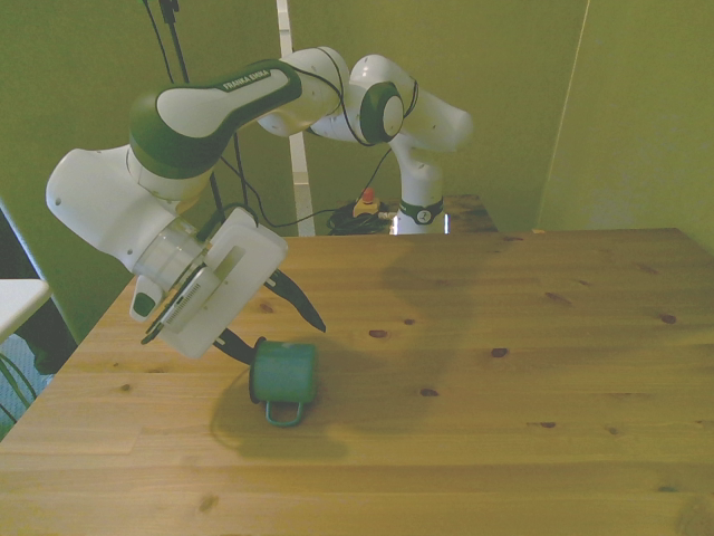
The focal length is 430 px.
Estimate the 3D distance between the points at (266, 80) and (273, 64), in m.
0.04
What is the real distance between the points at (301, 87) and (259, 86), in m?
0.11
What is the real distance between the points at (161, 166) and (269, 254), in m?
0.15
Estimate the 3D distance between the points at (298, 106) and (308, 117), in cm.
5.5
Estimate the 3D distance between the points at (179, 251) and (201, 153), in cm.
11.2
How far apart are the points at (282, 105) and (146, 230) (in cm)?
25.0
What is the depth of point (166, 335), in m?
0.54
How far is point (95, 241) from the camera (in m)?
0.48
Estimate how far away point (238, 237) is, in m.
0.50
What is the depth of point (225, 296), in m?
0.52
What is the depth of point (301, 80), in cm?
64.7
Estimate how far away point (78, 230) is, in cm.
47.3
